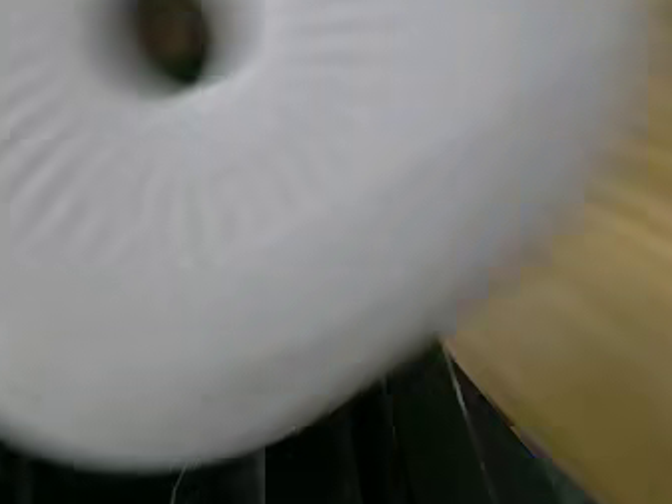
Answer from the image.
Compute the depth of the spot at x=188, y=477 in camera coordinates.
6.8 cm.
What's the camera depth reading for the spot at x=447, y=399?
7.0 cm.
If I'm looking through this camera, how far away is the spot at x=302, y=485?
6.3 cm.
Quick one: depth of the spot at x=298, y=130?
6.2 cm.
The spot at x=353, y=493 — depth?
6.2 cm.
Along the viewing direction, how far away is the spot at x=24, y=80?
6.5 cm.
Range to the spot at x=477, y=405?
7.1 cm.
